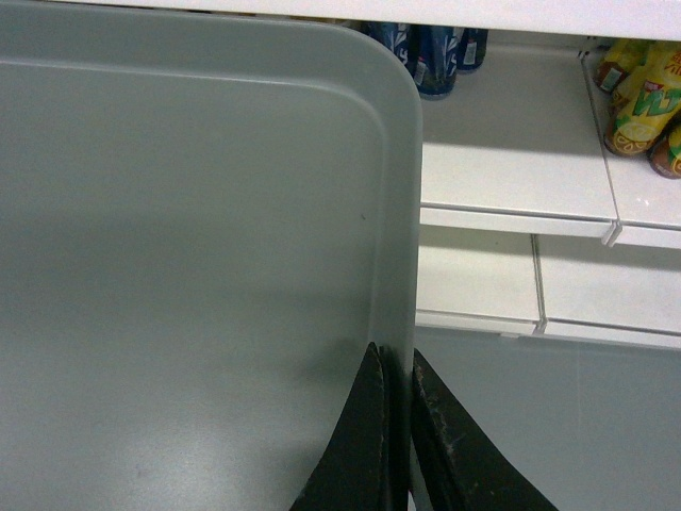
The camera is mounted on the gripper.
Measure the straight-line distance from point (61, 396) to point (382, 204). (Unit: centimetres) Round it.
Best guess: 9 cm.

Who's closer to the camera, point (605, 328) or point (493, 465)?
Point (493, 465) sits closer.

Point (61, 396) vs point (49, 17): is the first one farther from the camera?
No.

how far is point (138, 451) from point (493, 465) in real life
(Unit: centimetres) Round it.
About 8 cm apart.

